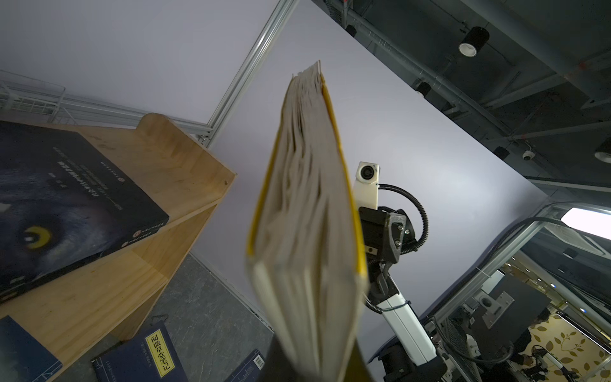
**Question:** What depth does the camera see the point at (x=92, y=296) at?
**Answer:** The distance from the camera to the point at (x=92, y=296) is 35.1 centimetres.

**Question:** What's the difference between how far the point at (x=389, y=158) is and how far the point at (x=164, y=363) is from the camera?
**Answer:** The point at (x=389, y=158) is farther from the camera than the point at (x=164, y=363) by 23.5 centimetres.

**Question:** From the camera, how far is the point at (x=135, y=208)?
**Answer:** As far as I can tell, the point at (x=135, y=208) is 22.4 centimetres from the camera.

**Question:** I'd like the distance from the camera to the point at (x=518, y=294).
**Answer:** The depth at the point at (x=518, y=294) is 62.7 centimetres.

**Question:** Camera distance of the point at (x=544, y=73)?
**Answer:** The image puts the point at (x=544, y=73) at a depth of 216.7 centimetres.

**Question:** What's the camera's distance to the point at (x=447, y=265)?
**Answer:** From where the picture was taken, the point at (x=447, y=265) is about 73.7 centimetres away.

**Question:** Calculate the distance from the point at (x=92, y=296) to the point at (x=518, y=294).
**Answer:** The distance of the point at (x=92, y=296) from the point at (x=518, y=294) is about 101.3 centimetres.

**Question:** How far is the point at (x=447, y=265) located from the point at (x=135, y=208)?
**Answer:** The distance from the point at (x=447, y=265) to the point at (x=135, y=208) is 86.3 centimetres.

